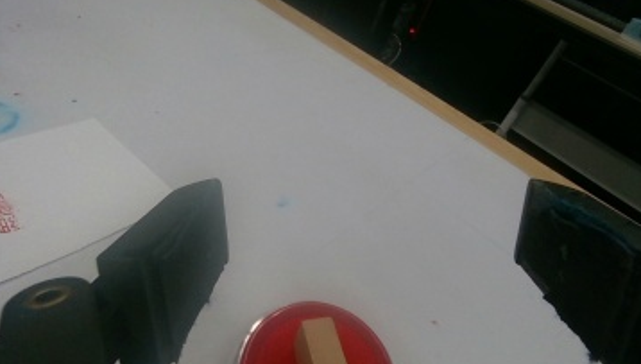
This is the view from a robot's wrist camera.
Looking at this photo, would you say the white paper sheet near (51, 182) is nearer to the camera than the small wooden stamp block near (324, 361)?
no
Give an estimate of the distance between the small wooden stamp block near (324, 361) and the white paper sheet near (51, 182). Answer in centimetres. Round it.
20
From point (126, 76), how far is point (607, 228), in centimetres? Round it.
37
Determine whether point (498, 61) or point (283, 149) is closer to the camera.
point (283, 149)
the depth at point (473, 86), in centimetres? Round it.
175
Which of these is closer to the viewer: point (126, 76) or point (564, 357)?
point (564, 357)
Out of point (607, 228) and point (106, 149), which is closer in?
point (607, 228)
